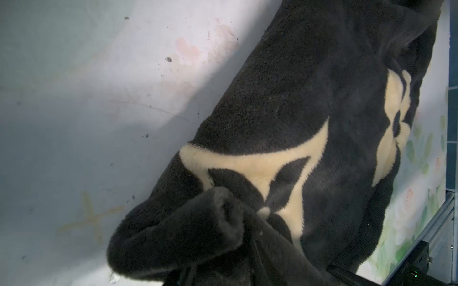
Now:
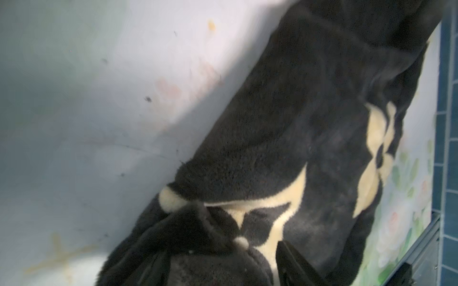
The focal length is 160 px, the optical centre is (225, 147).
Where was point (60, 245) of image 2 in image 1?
[90, 205]
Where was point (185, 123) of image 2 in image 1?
[205, 85]
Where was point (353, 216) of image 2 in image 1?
[372, 185]
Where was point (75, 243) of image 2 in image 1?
[104, 203]
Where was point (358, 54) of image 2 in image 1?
[376, 11]
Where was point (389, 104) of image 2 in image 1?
[404, 71]
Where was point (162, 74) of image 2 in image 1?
[181, 34]
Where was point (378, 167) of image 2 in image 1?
[395, 136]
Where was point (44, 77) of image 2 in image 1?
[69, 32]
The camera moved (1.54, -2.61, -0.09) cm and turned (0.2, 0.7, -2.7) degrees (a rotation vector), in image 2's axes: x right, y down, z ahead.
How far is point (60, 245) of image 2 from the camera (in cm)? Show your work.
In image 1: (90, 205)
Lens distortion: small, but non-square pixels can throw off triangulation
Depth ≈ 9.5 cm
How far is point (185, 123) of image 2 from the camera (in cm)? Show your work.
In image 1: (205, 85)
Lens distortion: small
Without the rotation = (205, 85) rotated by (-0.2, -0.7, 2.7) degrees = (206, 85)
Shift in y = 85 − 123 = -38 px
Pixels from centre = 85 − 147 = -62 px
Depth = (focal length × move down − pixels from centre × move ahead) / shift = (160 × (-2.61) − (-62) × (-0.09)) / (-38) = (-417.6 − 5.58) / (-38) = -423.18 / (-38) = 11.1 cm
